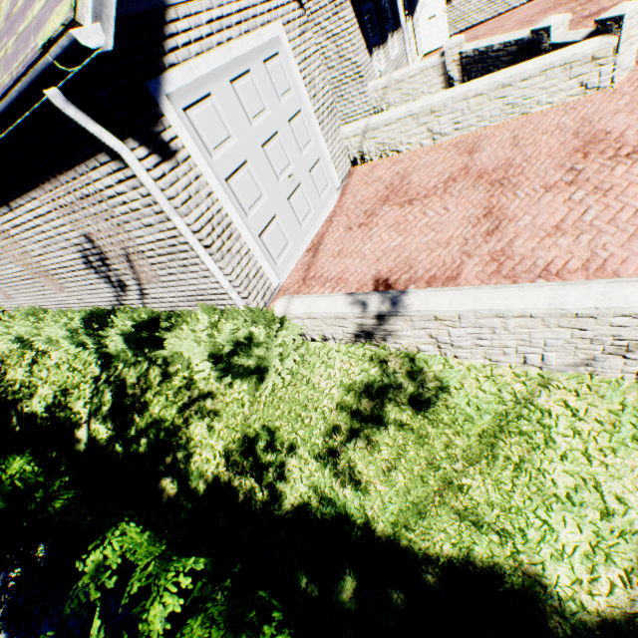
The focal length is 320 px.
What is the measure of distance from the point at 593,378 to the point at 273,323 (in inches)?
147

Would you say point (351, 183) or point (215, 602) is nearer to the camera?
point (215, 602)

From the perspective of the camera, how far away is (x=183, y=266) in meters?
4.71

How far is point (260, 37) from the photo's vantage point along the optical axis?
5035 millimetres

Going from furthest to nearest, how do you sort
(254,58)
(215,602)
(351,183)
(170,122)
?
1. (351,183)
2. (254,58)
3. (170,122)
4. (215,602)

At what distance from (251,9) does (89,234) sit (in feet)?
13.9

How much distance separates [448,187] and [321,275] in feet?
9.34

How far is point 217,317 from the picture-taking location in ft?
15.8

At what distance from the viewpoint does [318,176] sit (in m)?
6.62

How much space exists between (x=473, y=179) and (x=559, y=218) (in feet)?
5.77

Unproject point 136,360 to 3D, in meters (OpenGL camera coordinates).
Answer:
(-3.38, -0.76, -5.89)

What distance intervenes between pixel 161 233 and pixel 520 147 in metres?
6.06

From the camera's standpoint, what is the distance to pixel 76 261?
583cm

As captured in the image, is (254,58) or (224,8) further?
(254,58)

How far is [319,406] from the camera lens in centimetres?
425

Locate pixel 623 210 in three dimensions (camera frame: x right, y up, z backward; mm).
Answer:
(3931, 1396, -4117)

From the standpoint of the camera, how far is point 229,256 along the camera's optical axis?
14.6 feet

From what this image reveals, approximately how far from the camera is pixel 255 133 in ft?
16.4

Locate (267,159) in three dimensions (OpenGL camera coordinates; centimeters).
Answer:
(-84, 263, -525)

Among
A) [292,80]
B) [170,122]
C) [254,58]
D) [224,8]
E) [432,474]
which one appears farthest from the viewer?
[292,80]

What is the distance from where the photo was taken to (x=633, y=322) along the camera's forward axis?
280 centimetres

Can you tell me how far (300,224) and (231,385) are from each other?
320cm

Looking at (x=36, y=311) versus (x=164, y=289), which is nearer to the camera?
(x=164, y=289)
